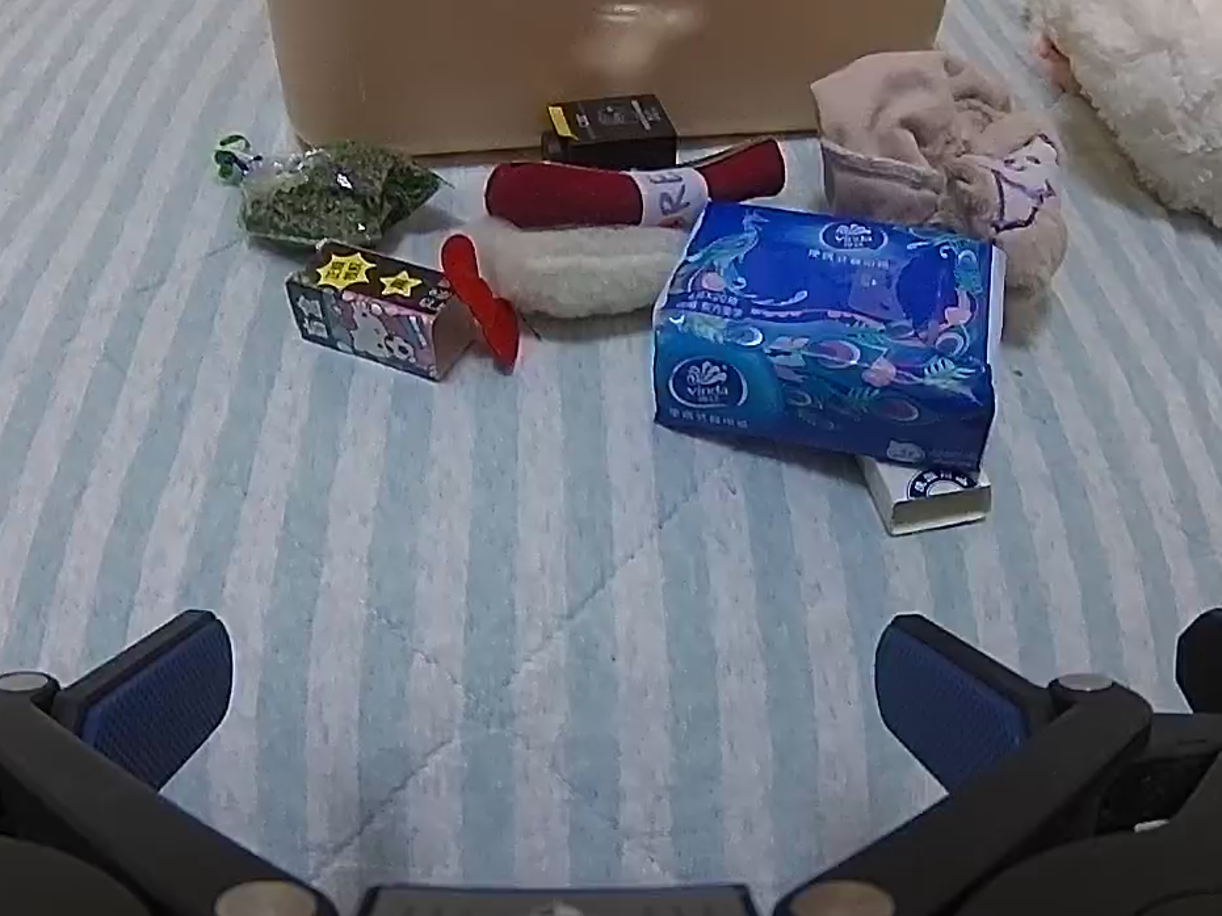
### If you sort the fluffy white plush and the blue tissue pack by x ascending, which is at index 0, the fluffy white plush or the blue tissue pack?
the blue tissue pack

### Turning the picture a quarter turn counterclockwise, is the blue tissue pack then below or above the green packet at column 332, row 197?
above

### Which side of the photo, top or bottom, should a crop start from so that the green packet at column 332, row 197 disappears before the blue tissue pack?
top

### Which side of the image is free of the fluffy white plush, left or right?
left

